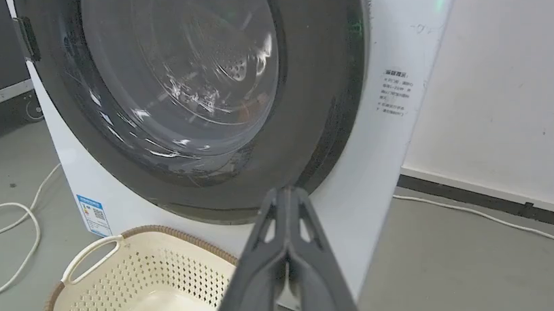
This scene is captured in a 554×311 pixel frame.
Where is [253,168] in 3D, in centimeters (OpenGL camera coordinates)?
(-3.0, -1.7, -42.8)

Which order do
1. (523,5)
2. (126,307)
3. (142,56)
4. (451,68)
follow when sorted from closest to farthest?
1. (142,56)
2. (126,307)
3. (523,5)
4. (451,68)

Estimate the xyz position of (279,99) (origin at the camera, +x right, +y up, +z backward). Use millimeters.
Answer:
(3, 62, -379)

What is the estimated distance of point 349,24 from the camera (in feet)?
0.985

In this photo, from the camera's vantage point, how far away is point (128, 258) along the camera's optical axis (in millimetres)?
605

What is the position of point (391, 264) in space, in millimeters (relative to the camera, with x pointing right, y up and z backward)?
(268, -255, -758)

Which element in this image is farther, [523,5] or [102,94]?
[523,5]

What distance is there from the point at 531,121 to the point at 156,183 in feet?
2.807

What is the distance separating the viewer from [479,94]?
809 mm

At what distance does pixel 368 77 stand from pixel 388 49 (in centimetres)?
3.4

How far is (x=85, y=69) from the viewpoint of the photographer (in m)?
0.497

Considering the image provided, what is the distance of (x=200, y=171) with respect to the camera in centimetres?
47.3

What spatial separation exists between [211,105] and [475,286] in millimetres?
686

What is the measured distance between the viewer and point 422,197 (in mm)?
969

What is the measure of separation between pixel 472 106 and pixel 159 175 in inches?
29.72

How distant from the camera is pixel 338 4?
11.77 inches

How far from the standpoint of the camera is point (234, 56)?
441mm

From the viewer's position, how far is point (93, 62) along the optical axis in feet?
1.638

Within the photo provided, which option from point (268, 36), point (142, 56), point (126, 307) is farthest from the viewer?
point (126, 307)

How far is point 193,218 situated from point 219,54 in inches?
9.69

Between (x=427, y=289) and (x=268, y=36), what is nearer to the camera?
(x=268, y=36)

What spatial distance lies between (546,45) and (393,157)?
1.993ft

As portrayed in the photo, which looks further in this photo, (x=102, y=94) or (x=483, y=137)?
(x=483, y=137)
